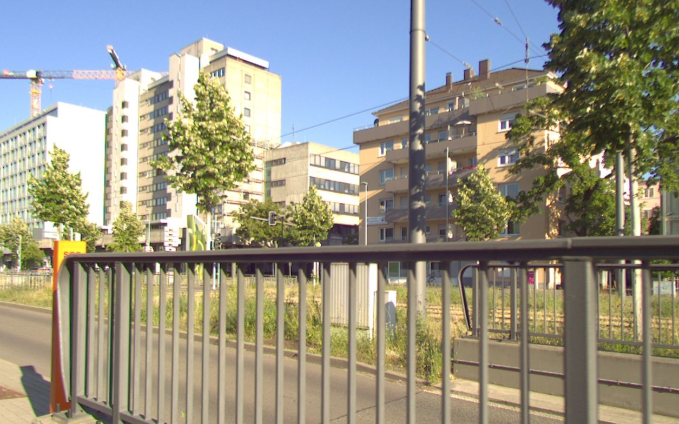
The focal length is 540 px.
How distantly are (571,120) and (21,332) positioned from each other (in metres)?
11.5

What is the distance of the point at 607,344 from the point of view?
21.6 feet

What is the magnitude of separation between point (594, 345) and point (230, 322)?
6.38 metres

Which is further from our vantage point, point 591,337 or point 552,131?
point 552,131

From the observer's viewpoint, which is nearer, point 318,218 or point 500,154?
point 318,218

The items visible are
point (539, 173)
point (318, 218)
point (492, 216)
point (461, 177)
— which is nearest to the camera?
point (492, 216)

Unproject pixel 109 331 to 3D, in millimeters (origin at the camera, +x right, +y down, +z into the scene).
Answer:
(-5009, 2534, 11627)

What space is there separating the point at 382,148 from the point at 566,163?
18404 millimetres

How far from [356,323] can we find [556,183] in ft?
105

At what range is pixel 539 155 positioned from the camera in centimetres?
4145

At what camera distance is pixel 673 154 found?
1316 inches

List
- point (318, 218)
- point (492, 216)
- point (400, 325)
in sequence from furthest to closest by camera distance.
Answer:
1. point (318, 218)
2. point (492, 216)
3. point (400, 325)

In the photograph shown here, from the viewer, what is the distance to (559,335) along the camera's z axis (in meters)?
6.49

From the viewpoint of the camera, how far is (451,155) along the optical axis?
47791 mm

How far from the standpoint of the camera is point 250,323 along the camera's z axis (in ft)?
33.1

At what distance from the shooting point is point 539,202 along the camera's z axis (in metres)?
41.0

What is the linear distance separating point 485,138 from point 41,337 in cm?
3914

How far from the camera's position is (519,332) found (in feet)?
22.8

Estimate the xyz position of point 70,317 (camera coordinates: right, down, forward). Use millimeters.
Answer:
(-7071, 2691, 14043)

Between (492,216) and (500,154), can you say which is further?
(500,154)

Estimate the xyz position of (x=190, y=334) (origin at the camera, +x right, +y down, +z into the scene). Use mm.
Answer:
(-2904, 2326, 10382)

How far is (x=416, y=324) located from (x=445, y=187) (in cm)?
4027

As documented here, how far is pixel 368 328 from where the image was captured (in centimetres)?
892
